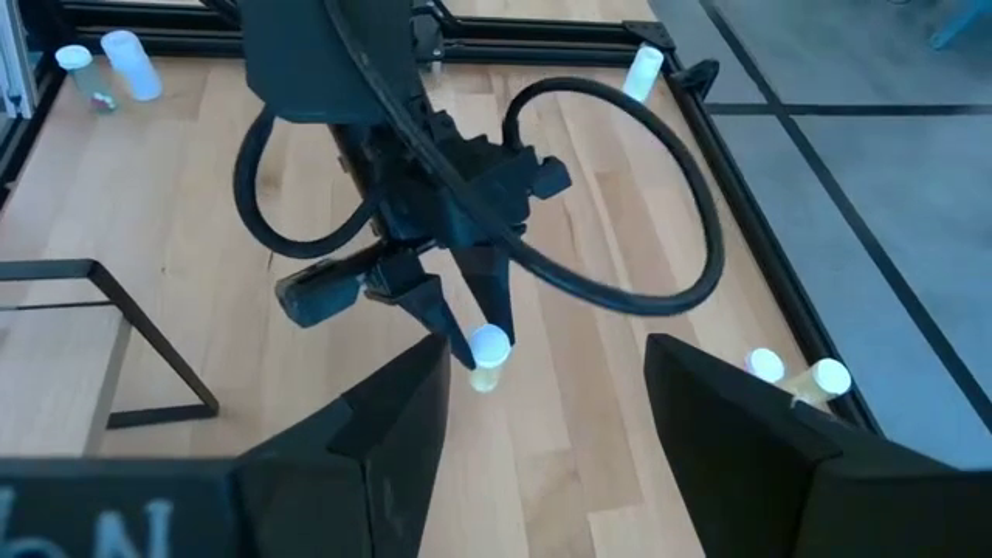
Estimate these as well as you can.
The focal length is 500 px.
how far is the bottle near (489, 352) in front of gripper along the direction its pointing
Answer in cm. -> ~17.0cm.
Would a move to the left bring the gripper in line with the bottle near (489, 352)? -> Yes.
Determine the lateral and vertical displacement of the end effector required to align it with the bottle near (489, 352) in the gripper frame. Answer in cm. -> Left: 1.4cm and down: 9.5cm.
